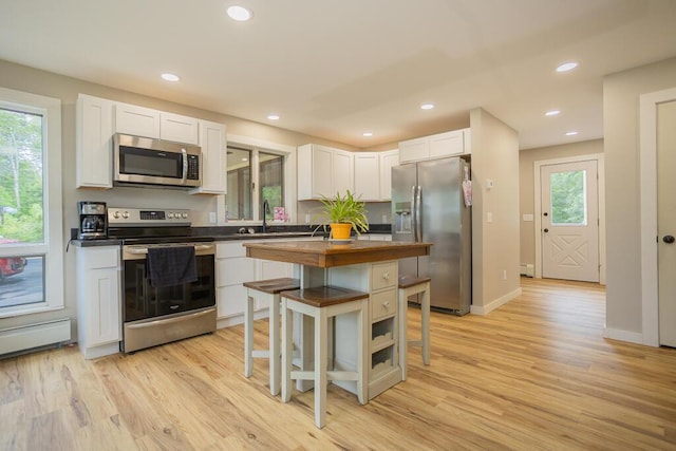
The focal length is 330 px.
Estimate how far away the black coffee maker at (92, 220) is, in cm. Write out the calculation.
Endpoints: (92, 201), (92, 239)
Real span: about 32.6 cm
Span in pixels = 239 - 201 = 38 px
Distance = focal length * real span / span in pixels = 330 * 32.6 / 38 = 283.1 cm
